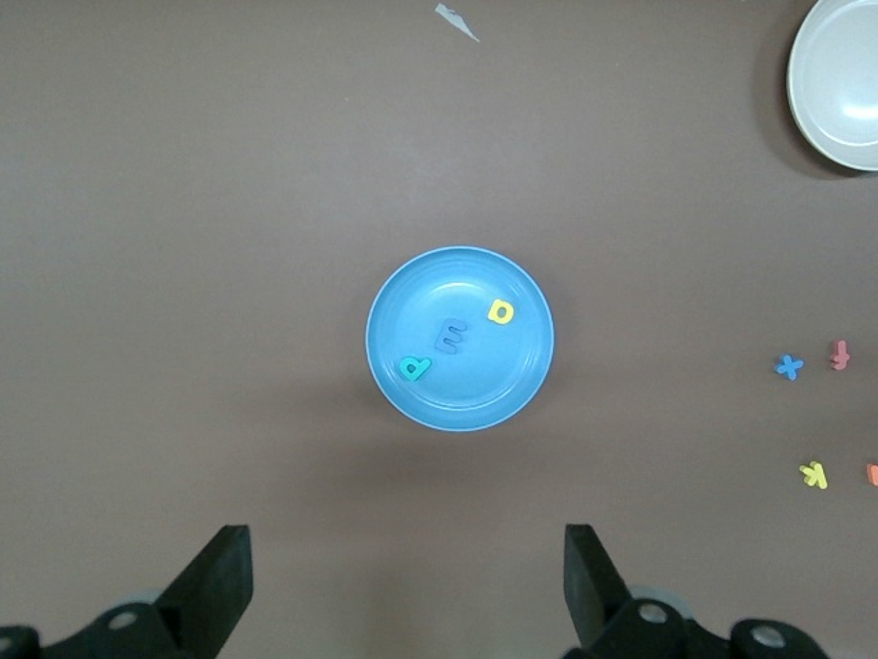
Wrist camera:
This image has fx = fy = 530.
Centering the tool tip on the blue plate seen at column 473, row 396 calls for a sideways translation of four centimetres right.
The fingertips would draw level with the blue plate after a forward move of forty-two centimetres.
